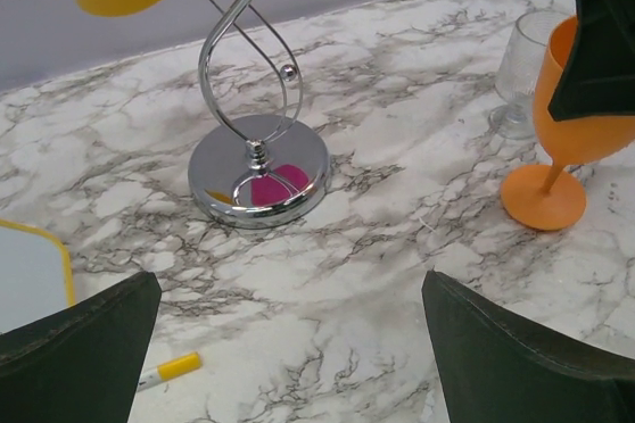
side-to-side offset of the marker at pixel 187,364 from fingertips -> Maybe 8.8 cm left.
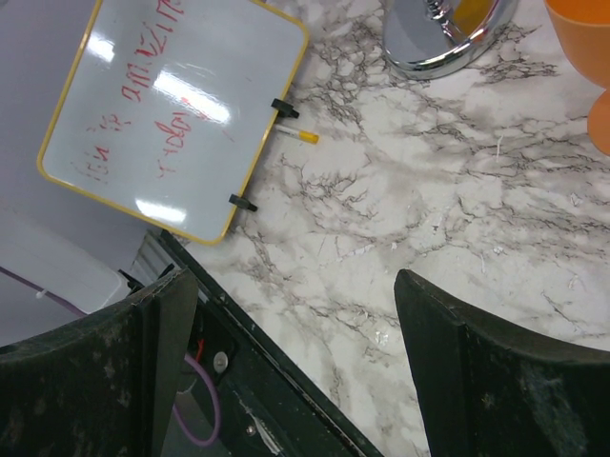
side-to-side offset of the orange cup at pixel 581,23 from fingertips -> Maybe 13.1 cm right.
